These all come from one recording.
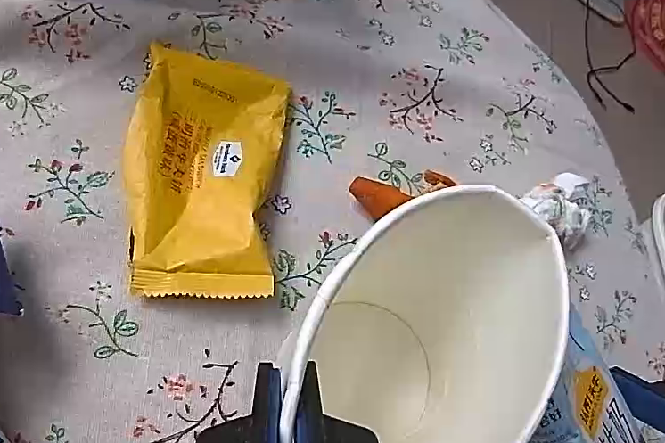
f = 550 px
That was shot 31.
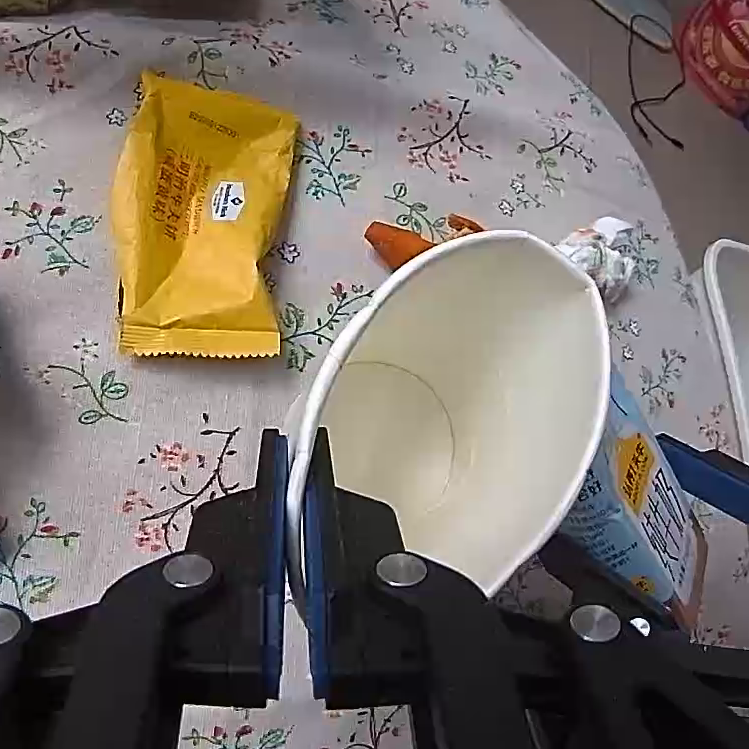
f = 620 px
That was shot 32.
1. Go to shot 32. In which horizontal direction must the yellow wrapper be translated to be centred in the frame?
right
